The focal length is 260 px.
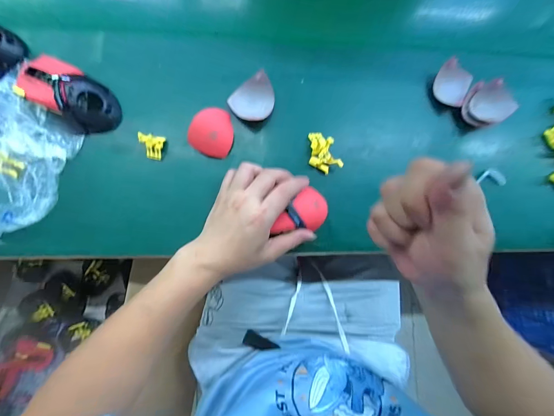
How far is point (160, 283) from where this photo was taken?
10.89 inches

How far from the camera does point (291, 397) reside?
0.316 metres

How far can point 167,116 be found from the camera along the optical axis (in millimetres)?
346

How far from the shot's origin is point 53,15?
1.143 ft

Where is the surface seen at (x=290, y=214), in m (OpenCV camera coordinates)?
(0.016, 0.008, 0.311)

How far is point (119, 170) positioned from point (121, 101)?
9.1cm

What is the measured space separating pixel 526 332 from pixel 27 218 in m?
1.478

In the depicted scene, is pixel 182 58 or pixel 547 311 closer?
pixel 182 58

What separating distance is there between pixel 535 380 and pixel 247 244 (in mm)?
284

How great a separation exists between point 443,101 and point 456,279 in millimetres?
303

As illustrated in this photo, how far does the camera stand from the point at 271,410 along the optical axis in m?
0.291

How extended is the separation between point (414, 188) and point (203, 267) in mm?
218

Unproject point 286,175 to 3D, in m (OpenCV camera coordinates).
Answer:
(0.012, -0.040, 0.315)

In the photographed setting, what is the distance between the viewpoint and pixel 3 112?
30.4 cm

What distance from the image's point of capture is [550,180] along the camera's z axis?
419 millimetres

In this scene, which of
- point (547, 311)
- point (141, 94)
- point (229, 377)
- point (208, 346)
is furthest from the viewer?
point (547, 311)

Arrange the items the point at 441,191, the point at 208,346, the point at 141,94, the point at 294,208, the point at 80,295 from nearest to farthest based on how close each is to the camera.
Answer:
1. the point at 441,191
2. the point at 294,208
3. the point at 141,94
4. the point at 208,346
5. the point at 80,295

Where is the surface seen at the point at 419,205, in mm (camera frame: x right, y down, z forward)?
(93, -1, 166)

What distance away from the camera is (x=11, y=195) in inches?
12.28

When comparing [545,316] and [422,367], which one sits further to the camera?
[545,316]

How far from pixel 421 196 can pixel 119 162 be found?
1.158 feet

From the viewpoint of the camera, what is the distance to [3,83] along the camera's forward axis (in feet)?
1.036

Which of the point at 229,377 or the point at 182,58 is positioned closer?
the point at 182,58
